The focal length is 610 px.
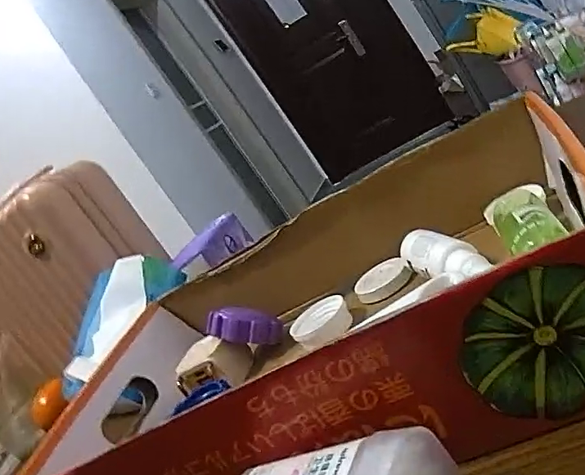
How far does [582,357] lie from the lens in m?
0.18

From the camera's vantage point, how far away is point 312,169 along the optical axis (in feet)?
16.25

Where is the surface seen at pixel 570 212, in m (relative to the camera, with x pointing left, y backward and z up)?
(-0.150, -0.311, 0.019)

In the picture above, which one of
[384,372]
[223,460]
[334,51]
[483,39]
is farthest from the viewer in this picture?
[334,51]

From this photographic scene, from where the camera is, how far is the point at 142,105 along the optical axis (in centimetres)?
319.2

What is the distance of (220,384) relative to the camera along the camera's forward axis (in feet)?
1.24

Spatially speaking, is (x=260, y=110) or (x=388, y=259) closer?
(x=388, y=259)

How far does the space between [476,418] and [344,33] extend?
15.507ft

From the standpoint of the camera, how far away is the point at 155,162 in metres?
3.02

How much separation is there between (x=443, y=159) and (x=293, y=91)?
4.61 meters

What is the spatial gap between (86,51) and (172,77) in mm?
867

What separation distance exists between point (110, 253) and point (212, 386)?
31.2 centimetres

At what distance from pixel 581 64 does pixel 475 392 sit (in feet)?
6.01

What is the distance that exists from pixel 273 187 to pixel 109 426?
395.0 cm

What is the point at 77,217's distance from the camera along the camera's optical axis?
63.0 centimetres

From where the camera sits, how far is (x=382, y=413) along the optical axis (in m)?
0.21

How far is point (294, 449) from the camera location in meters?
0.22

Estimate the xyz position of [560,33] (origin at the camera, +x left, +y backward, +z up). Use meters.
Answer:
(-0.797, -1.700, 0.678)

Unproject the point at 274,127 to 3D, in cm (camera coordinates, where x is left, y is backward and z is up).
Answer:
(15.0, -478.4, 88.1)

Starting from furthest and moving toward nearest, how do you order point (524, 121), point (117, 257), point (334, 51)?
point (334, 51) > point (117, 257) > point (524, 121)

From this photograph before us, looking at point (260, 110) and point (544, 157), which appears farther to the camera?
point (260, 110)

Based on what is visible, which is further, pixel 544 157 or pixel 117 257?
pixel 117 257

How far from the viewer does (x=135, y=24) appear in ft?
12.24
